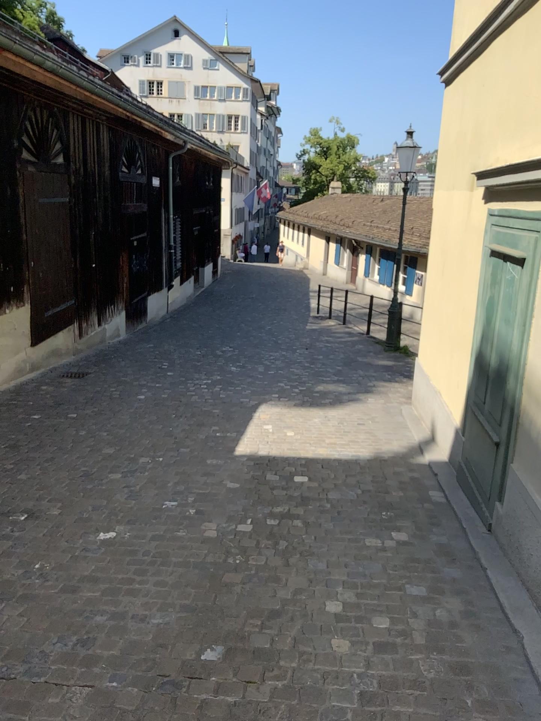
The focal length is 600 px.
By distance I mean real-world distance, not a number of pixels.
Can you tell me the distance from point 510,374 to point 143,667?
235 cm

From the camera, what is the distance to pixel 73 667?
2.33 m

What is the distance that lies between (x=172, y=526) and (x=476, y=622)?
1.81 metres

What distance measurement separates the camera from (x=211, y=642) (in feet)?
8.21

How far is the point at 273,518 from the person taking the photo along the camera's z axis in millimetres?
3812

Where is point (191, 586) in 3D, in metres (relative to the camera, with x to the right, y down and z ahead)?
(-0.39, 1.11, 2.95)

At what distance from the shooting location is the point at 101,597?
2.84 metres

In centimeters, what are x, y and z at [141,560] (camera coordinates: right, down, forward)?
(-70, 108, 321)

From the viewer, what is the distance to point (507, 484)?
3240 millimetres

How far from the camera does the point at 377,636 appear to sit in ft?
8.37

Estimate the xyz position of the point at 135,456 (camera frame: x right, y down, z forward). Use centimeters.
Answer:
(-112, 81, 496)

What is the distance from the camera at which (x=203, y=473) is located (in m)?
4.63

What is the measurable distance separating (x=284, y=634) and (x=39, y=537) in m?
1.69

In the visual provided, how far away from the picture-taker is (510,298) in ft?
11.4

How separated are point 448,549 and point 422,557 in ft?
0.64

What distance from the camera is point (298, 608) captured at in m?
2.76

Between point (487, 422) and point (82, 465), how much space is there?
303 centimetres
